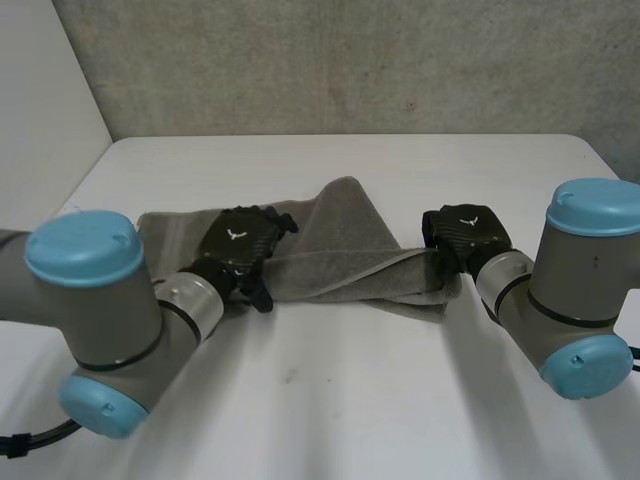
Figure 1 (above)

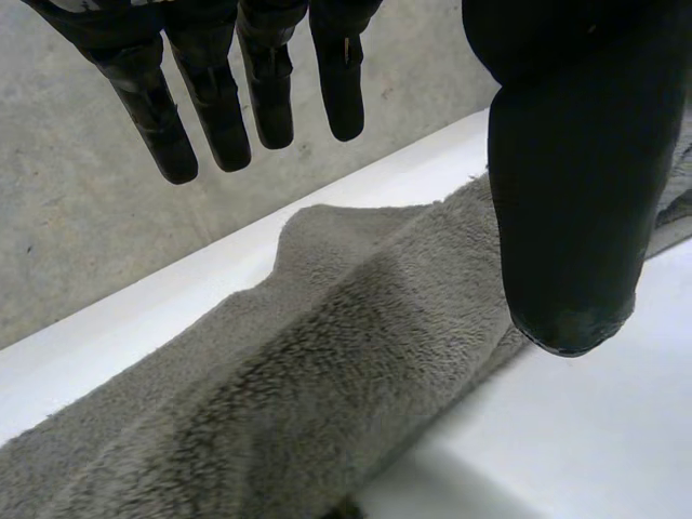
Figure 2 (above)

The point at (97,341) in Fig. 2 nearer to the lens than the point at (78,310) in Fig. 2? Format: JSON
{"result": true}
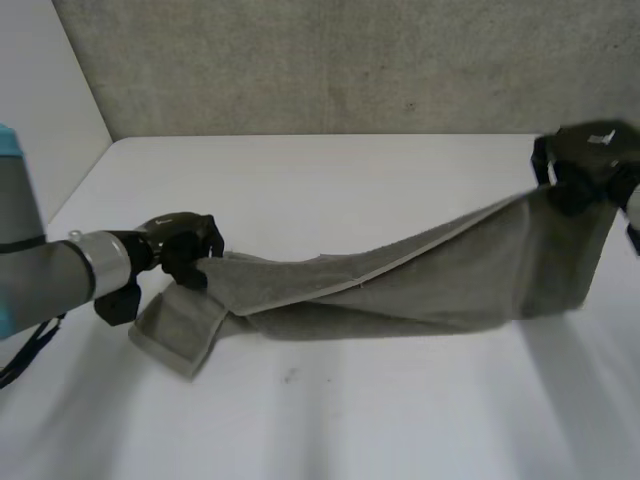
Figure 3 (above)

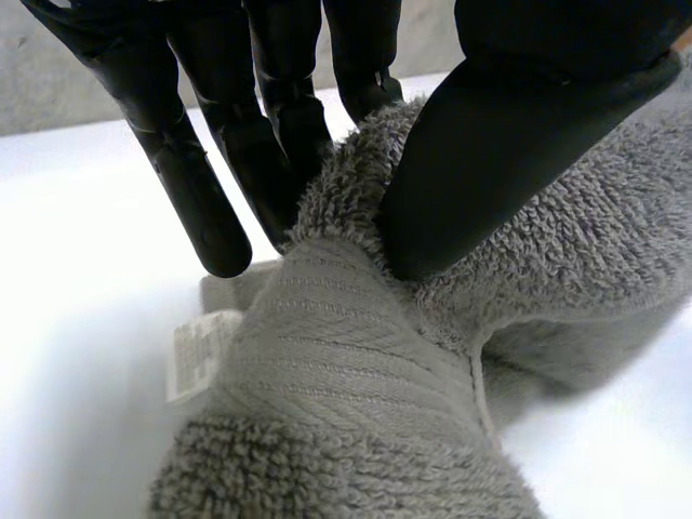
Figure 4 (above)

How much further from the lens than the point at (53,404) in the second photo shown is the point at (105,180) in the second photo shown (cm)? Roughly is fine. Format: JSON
{"result_cm": 19}
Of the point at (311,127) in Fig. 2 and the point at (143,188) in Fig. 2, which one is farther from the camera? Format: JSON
{"result": "point at (311,127) in Fig. 2"}
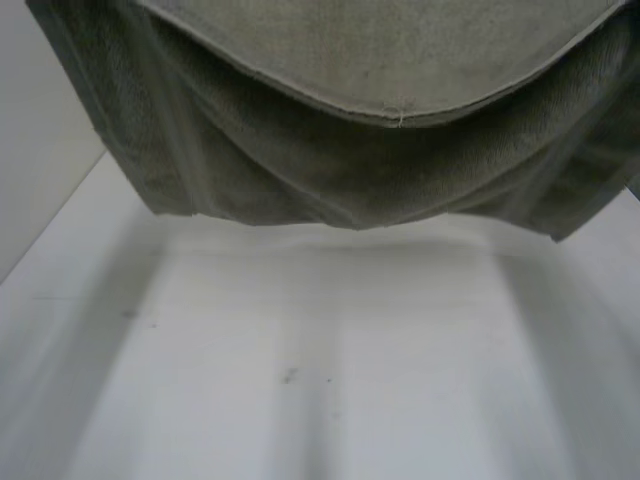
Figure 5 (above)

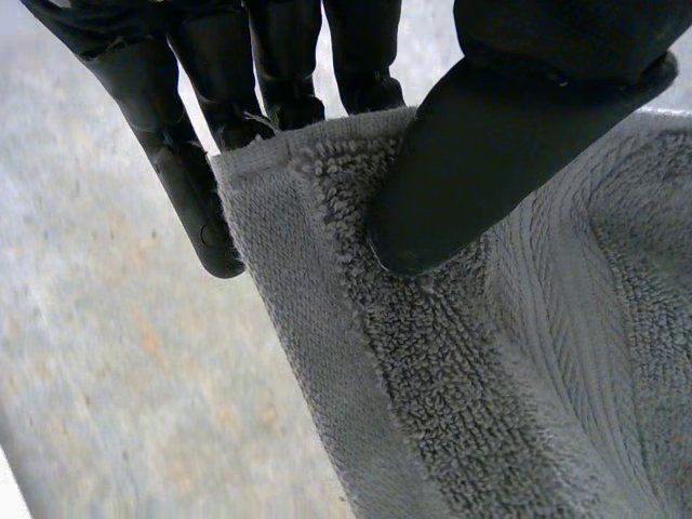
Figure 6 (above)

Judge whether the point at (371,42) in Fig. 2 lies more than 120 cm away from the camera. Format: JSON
{"result": false}
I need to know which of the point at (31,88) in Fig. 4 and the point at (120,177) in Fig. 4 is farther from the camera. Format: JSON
{"result": "point at (31,88) in Fig. 4"}
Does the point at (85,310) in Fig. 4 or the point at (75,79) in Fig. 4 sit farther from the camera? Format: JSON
{"result": "point at (75,79) in Fig. 4"}
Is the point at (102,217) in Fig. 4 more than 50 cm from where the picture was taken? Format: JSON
{"result": false}
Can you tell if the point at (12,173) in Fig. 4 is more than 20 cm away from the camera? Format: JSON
{"result": true}
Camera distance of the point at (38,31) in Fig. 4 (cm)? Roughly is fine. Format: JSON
{"result_cm": 49}
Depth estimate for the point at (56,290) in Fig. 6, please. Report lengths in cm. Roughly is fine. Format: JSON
{"result_cm": 61}
